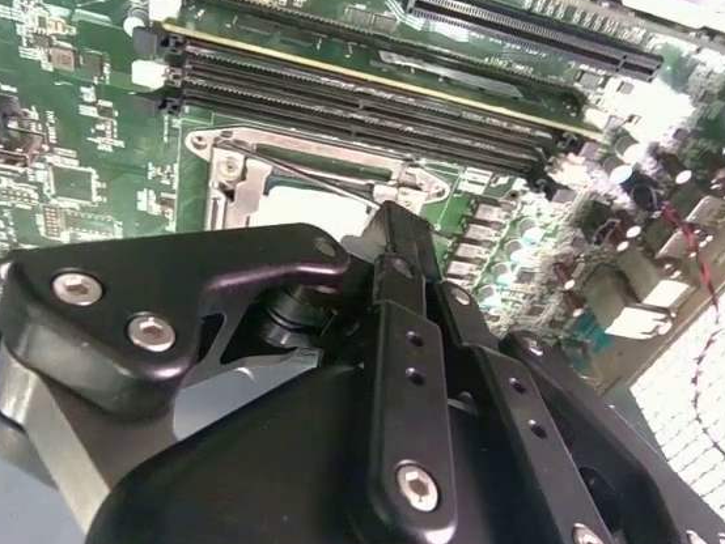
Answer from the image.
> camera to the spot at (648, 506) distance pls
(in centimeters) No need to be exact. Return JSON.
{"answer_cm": 8}
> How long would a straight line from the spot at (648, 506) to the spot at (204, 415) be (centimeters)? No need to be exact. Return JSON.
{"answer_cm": 20}
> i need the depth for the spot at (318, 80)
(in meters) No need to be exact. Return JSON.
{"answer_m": 0.18}
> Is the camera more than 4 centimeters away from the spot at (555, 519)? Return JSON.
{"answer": true}
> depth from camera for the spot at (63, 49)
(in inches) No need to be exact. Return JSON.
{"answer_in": 6}
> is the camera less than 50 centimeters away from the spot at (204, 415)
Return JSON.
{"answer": true}
